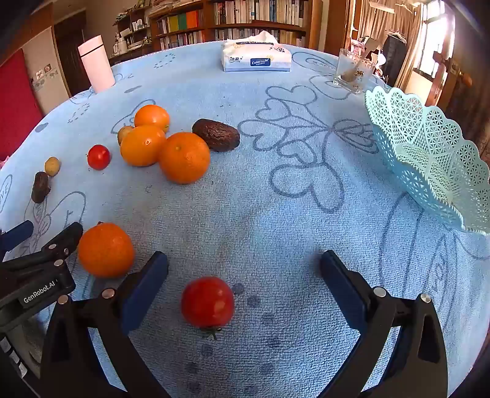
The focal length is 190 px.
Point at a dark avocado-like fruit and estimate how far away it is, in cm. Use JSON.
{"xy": [216, 135], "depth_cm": 13.6}
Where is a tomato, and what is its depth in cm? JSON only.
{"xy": [207, 302], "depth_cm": 7.6}
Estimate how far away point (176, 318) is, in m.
0.09
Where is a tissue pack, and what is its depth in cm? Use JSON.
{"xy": [256, 58], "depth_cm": 26.2}
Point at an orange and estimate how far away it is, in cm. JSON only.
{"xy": [106, 250], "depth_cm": 8.1}
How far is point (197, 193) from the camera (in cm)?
13.6
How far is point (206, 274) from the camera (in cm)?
10.4
